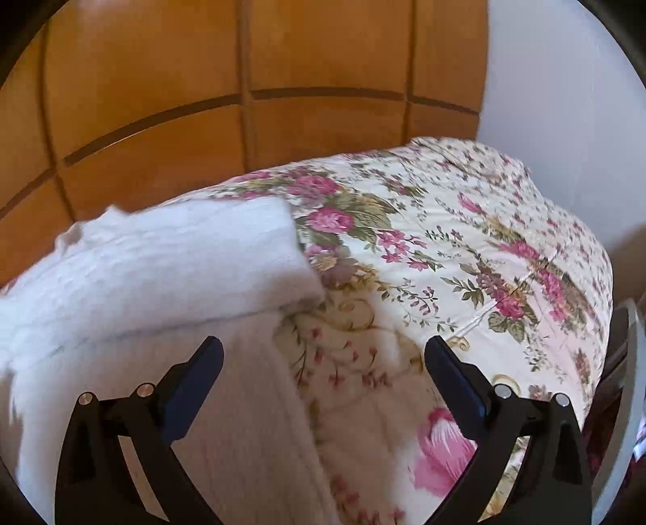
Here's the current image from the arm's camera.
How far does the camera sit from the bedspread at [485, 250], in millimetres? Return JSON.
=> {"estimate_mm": 253}
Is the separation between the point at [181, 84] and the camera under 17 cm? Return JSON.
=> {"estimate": false}
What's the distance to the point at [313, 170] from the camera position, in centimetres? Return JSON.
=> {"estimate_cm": 37.8}
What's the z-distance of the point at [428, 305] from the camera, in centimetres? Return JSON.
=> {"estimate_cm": 19.1}
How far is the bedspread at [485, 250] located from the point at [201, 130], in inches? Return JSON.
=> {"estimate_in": 18.6}
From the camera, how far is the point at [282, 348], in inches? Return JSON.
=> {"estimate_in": 6.4}
